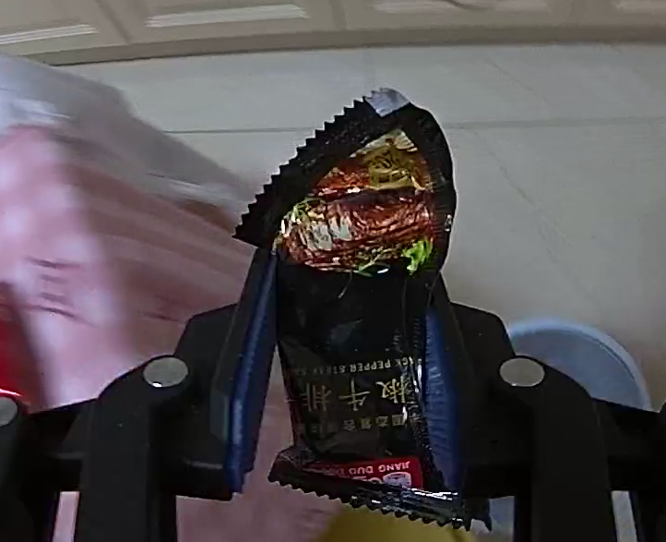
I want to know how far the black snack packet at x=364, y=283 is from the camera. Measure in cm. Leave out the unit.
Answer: 11.1
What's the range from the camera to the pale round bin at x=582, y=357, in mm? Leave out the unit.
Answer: 657
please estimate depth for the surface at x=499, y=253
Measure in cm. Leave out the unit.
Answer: 88.0
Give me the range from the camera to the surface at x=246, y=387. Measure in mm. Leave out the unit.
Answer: 85
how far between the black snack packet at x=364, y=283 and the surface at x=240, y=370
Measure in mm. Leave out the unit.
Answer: 35
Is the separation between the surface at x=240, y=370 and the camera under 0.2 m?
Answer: Yes.
